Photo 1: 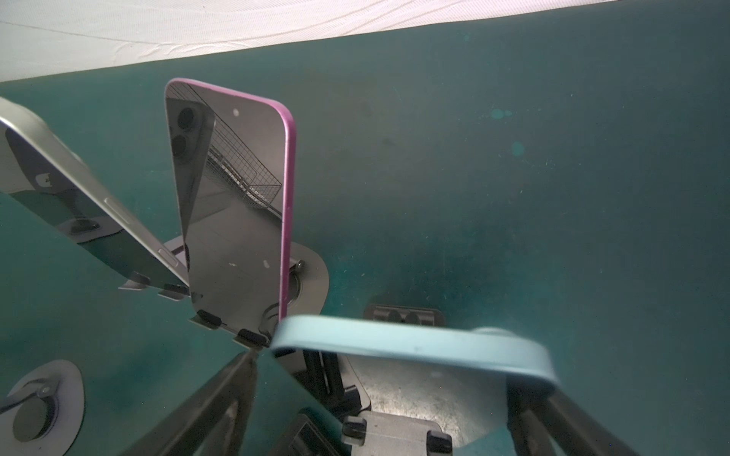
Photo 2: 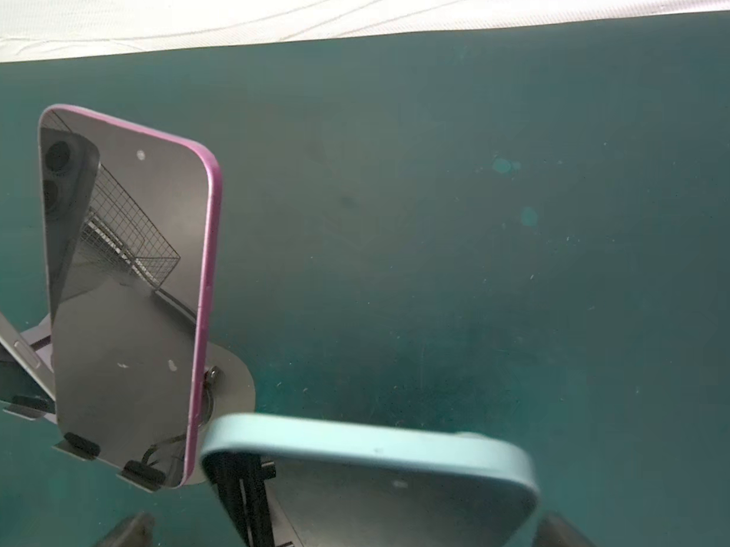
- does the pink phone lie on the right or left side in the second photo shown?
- left
